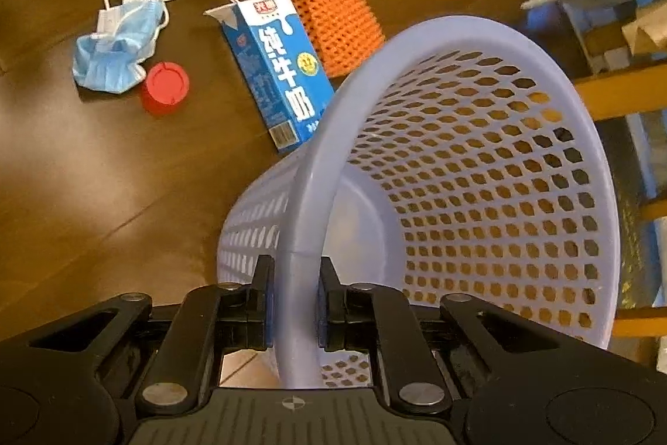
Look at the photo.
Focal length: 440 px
camera to the red cap at (165, 86) distance pls
A. 10 centimeters B. 17 centimeters C. 52 centimeters D. 30 centimeters
D.
Ignore everything else; how wide is the red cap at (165, 86)? I need it in centimeters. A rough figure will do.
4 centimeters
Report the depth value at the blue milk carton at (266, 36).
A. 46 centimeters B. 32 centimeters
B.
